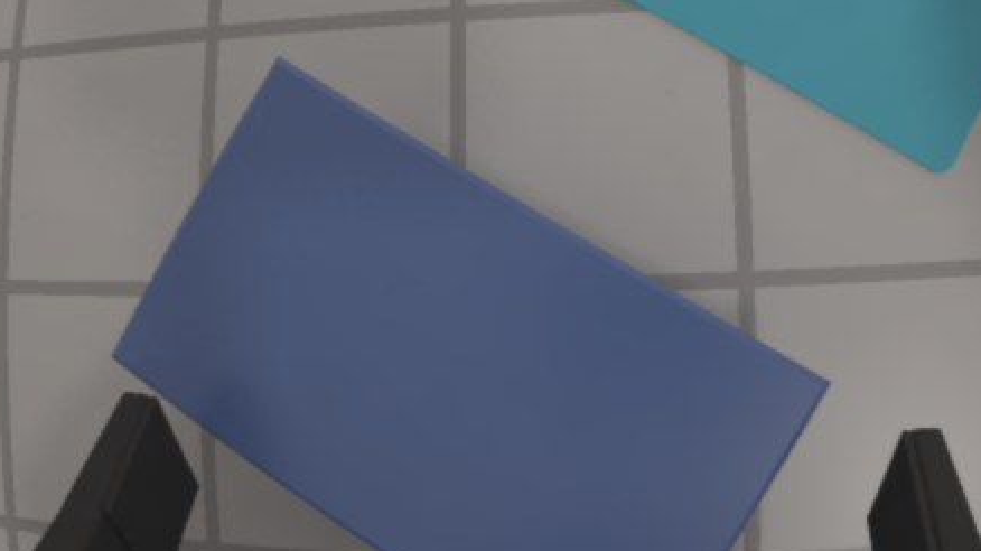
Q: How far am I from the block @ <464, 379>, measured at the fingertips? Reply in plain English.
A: From the fingertips, the distance to the block @ <464, 379> comes to 0.6 in.
